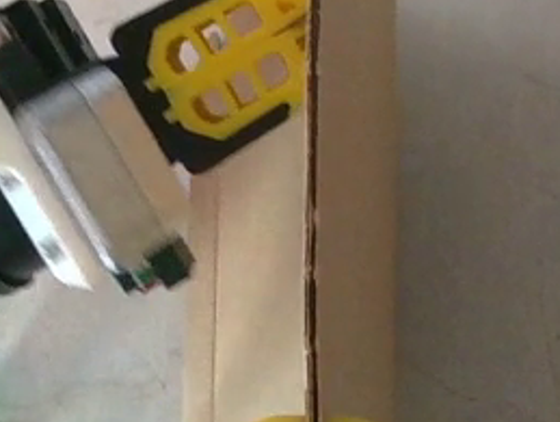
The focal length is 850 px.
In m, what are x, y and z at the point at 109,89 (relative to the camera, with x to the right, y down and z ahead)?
(-0.041, -0.030, 0.206)

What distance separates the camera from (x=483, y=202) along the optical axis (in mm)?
320

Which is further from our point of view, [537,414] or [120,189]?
[537,414]

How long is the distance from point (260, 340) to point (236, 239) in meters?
0.053

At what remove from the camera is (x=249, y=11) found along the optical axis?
0.264 metres

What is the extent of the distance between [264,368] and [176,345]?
0.251ft

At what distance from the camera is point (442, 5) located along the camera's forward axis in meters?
0.342

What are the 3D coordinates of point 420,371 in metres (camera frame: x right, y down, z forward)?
(0.055, 0.062, 0.337)

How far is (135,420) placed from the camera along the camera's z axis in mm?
486

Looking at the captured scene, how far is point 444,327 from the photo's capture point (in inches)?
12.99

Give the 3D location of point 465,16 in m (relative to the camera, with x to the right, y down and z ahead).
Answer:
(0.074, -0.078, 0.332)

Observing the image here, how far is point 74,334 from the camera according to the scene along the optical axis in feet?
1.796

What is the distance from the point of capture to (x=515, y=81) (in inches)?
12.32

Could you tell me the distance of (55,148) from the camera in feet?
0.614

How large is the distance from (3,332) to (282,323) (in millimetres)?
309

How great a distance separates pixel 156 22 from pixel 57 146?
0.076 metres

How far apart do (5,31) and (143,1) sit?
0.283 m

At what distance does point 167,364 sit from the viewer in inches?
18.36

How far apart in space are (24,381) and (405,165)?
14.10 inches
